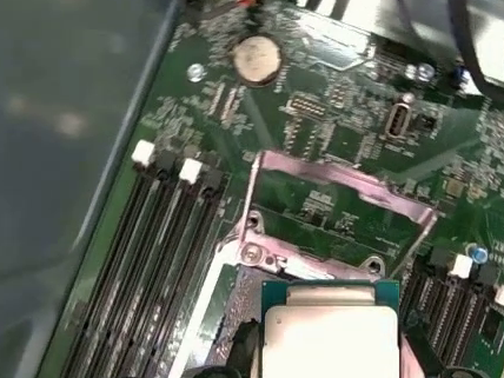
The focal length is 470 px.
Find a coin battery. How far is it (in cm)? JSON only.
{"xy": [256, 59], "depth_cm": 20.1}
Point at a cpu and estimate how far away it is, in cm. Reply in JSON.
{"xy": [329, 355], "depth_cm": 14.7}
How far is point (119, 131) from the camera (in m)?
0.197
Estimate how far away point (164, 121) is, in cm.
20.6
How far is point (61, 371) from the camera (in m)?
0.197
